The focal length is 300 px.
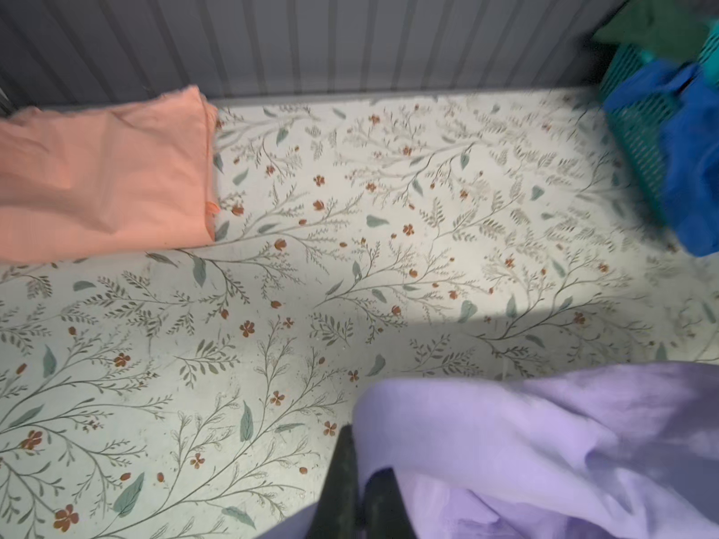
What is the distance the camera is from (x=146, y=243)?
1.112 ft

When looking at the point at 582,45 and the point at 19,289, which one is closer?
the point at 19,289

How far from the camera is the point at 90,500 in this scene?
0.269m

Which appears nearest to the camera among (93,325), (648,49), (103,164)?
(93,325)

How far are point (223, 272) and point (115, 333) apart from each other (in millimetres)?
123

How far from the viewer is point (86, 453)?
0.282m

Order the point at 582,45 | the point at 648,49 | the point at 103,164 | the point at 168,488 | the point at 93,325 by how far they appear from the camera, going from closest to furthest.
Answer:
the point at 168,488 < the point at 93,325 < the point at 103,164 < the point at 648,49 < the point at 582,45

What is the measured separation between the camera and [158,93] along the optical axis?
1.552ft

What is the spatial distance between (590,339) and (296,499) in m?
0.381

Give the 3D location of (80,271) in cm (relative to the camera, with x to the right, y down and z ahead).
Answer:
(-31.9, 0.2, 34.5)

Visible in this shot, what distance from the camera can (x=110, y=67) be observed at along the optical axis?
16.87 inches

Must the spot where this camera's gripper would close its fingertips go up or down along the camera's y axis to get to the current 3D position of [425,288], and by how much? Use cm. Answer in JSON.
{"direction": "up", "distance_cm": 2.8}

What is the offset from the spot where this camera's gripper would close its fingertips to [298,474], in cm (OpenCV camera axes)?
(-5.8, 13.5, 19.9)

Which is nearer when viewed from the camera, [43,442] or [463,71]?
[43,442]

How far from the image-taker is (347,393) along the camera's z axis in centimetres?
32.6

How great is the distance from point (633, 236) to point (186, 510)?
64.3 cm

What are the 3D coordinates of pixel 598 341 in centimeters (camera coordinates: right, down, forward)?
(30.0, 8.5, 38.0)

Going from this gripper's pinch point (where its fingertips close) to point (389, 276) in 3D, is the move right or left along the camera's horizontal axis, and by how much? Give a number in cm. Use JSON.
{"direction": "right", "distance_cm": 3.9}

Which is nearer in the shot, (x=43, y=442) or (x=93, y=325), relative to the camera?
(x=43, y=442)

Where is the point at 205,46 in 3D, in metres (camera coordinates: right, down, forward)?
(-0.219, -0.295, 0.429)

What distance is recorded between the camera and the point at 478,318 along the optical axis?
1.231 feet

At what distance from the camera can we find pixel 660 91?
408 mm

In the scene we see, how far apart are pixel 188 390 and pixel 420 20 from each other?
0.552 metres

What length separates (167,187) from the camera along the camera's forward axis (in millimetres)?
353

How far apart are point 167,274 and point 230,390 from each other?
150 mm

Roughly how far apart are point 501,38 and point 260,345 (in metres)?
0.574

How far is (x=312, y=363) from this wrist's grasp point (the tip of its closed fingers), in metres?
0.250
